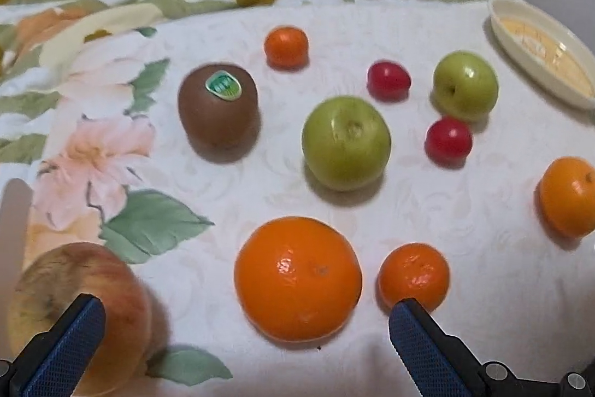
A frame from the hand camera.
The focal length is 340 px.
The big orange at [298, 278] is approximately 2.2 inches in width.
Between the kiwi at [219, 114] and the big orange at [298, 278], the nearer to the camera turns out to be the big orange.
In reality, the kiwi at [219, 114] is 1.9 inches wide.
